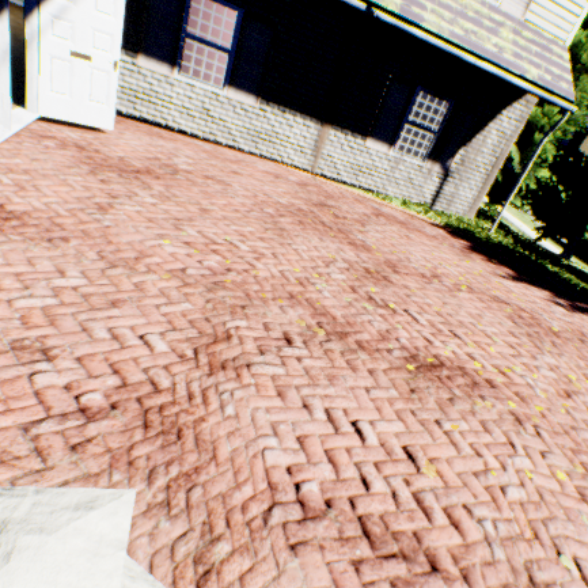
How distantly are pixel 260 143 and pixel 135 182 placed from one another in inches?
163

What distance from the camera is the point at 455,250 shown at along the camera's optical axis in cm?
869

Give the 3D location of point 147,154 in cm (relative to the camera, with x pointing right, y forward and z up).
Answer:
(-255, 819, 245)

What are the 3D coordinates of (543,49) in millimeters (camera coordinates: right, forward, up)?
(5566, 9472, 5387)

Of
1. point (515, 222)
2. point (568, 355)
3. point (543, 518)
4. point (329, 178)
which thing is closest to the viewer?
point (543, 518)

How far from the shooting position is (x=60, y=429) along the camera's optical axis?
9.42 ft

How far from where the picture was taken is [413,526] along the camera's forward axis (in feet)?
8.95

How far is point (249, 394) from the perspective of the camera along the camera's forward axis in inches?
138

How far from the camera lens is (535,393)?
464 centimetres

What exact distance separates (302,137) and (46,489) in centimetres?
991

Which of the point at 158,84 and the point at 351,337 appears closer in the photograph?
the point at 351,337

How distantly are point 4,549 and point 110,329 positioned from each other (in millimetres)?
2856

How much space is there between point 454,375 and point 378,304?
4.64 ft

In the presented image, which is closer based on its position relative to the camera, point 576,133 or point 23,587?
point 23,587

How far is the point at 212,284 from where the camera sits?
16.2 feet

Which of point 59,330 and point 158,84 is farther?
point 158,84

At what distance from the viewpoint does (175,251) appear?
5.35m

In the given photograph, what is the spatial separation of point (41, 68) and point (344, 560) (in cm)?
828

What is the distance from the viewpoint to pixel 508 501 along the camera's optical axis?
3.11m

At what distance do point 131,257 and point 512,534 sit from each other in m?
4.45

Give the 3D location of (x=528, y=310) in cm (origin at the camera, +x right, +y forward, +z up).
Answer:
(394, 689, -28)

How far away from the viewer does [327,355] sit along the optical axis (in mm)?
4279

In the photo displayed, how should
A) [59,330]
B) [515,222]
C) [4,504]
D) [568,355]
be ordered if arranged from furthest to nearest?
[515,222]
[568,355]
[59,330]
[4,504]
